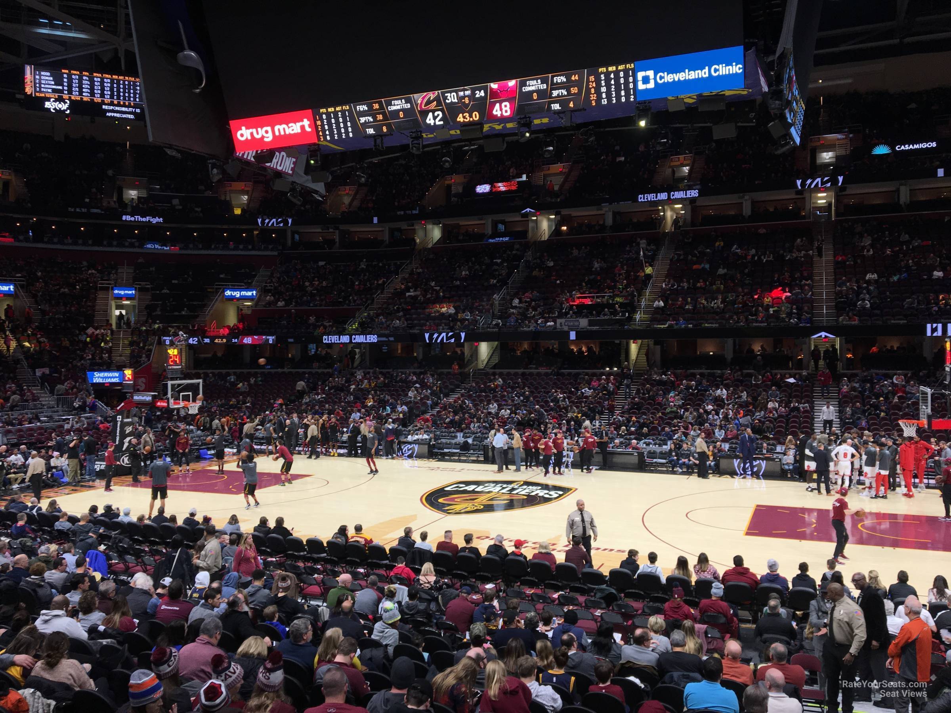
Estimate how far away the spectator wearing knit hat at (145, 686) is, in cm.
481.2
